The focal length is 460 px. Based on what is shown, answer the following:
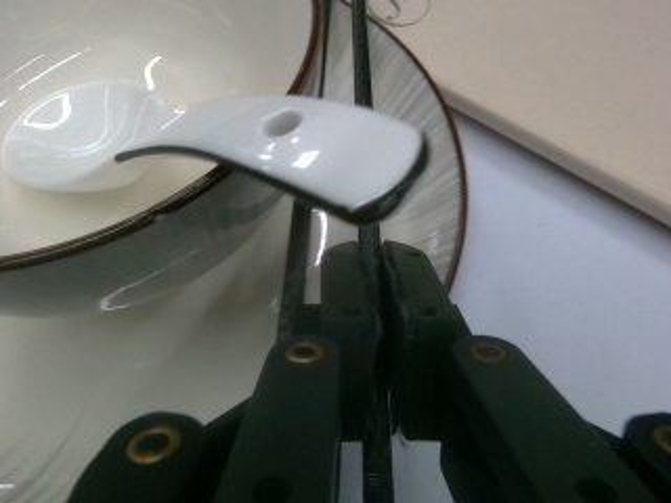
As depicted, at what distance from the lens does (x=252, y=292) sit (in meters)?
0.140

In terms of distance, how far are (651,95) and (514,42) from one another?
2.30 inches

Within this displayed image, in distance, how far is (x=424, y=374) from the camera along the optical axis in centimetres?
7.7

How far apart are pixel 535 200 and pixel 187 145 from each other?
13.2 cm

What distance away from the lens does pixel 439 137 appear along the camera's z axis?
0.451ft

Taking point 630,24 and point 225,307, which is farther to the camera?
point 630,24

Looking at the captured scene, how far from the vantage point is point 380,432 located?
0.084 metres

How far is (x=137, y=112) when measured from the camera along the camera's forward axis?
131 millimetres

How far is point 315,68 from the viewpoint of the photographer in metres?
0.090

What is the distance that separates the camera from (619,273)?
153mm

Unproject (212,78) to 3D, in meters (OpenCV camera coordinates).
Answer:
(-0.036, -0.050, 0.132)

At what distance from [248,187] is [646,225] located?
0.148 metres

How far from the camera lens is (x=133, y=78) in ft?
0.446

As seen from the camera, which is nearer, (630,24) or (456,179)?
(456,179)

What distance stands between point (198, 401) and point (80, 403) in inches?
1.26

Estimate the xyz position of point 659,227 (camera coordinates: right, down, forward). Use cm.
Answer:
(11.4, -0.8, 16.1)

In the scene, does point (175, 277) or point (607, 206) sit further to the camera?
point (607, 206)
